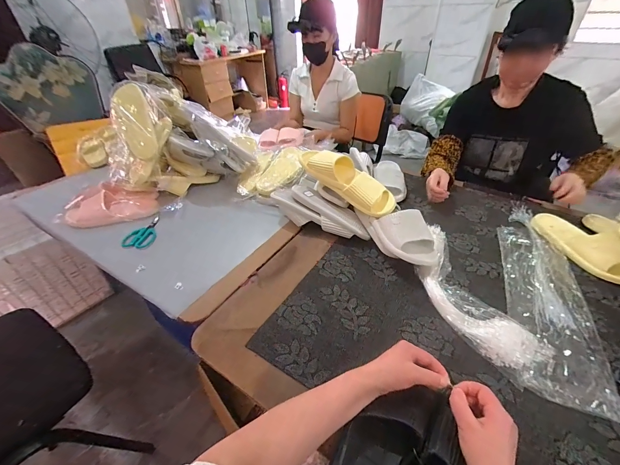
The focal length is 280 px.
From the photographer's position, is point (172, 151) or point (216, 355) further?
point (172, 151)

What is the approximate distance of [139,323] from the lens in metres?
1.361

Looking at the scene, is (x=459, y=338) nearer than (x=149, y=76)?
Yes

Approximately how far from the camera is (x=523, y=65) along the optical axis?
858 millimetres

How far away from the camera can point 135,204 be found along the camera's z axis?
86.9 cm

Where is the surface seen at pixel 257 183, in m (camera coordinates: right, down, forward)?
(-0.176, -0.166, 0.959)

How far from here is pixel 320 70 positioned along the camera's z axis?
1.360 metres

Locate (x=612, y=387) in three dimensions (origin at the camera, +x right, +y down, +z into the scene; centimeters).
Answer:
(50.9, 26.1, 47.3)

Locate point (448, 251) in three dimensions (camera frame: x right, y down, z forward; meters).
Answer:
(0.372, 0.052, 0.754)

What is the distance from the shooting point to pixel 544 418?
44.8 centimetres

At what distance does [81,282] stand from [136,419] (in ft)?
2.402

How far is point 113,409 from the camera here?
3.591ft

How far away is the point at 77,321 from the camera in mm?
1310

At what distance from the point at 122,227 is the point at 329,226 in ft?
2.100

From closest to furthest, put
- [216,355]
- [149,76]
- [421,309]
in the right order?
[216,355]
[421,309]
[149,76]

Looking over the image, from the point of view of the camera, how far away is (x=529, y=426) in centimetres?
44.3

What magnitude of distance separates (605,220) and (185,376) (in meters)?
1.572

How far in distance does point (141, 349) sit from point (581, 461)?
147.0cm

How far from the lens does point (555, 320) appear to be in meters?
0.578

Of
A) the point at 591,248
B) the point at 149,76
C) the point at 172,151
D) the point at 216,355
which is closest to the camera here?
the point at 216,355

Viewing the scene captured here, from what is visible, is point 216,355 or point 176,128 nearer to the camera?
point 216,355

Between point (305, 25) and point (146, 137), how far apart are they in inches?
31.56

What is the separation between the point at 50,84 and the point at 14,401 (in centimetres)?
129.0
